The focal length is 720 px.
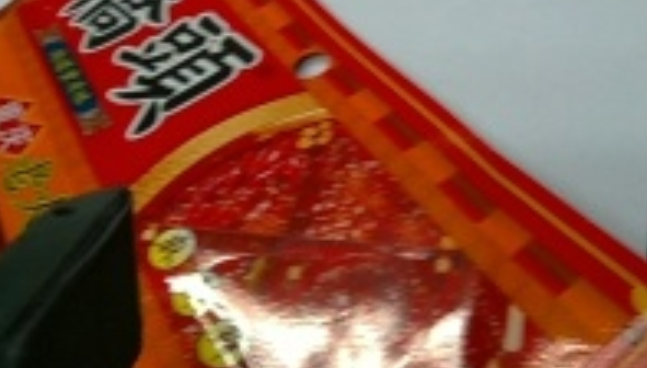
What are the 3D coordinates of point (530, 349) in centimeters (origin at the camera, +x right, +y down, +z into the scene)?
(2.9, 2.3, 10.0)

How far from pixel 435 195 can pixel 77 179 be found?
74 mm

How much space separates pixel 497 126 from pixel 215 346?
0.211 feet

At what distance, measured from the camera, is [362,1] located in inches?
6.46

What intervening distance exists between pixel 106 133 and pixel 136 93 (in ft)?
0.041

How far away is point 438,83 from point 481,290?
51 mm

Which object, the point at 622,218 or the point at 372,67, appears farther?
the point at 372,67

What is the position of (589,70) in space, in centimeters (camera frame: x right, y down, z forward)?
(4.9, -2.1, 13.2)

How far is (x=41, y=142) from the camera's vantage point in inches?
6.08

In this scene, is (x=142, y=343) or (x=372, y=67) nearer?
(x=142, y=343)

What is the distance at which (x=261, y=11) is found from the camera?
0.551 ft

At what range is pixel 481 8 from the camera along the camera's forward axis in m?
0.150

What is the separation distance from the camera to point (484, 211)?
11.6 cm

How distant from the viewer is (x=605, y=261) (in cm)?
10.4

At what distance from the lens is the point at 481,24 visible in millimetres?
147

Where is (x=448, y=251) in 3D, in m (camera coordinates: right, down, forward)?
(0.020, 0.011, 0.114)

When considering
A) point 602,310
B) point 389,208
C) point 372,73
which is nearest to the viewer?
point 602,310

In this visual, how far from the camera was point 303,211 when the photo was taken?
12.7cm

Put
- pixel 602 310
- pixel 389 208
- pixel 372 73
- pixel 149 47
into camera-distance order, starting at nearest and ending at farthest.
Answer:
1. pixel 602 310
2. pixel 389 208
3. pixel 372 73
4. pixel 149 47

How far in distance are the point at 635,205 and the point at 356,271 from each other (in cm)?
4.6

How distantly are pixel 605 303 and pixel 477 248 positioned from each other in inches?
0.82

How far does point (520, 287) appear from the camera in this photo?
10.6 cm

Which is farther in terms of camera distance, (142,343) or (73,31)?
(73,31)
